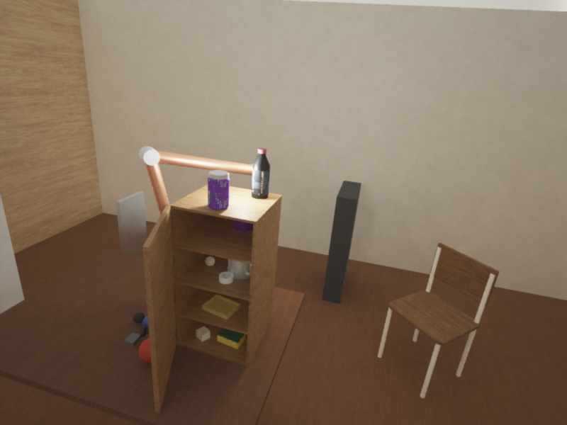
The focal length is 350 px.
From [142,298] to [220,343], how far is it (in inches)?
17.89

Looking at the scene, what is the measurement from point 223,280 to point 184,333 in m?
0.32

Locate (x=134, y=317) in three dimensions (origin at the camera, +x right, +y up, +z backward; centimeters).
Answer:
(-58.0, -40.9, -134.8)

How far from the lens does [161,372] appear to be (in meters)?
1.01

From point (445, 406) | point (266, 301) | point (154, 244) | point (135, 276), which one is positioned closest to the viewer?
point (154, 244)

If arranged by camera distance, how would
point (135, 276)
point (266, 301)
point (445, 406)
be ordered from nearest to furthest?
1. point (266, 301)
2. point (135, 276)
3. point (445, 406)

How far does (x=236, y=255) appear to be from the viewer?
1091mm

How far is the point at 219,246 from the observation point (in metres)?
1.14

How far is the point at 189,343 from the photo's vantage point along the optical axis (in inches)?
50.20

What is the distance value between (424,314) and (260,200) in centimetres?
166.6

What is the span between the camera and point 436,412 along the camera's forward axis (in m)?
2.14

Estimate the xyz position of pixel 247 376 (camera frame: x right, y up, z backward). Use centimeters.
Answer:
(-12.1, -55.3, -116.9)

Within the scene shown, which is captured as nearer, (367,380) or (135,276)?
(135,276)

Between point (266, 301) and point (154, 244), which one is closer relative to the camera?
point (154, 244)

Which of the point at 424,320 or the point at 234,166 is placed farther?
the point at 424,320

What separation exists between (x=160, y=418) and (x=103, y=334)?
0.45 m

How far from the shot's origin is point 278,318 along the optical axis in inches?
57.59

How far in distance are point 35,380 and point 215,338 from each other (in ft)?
1.86

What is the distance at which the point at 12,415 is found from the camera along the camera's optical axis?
1904mm

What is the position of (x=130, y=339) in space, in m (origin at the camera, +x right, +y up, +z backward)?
(-0.556, -0.461, -1.257)

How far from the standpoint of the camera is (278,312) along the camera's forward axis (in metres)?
1.50

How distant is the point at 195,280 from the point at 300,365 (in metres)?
1.53

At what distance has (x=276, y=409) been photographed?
207.0cm
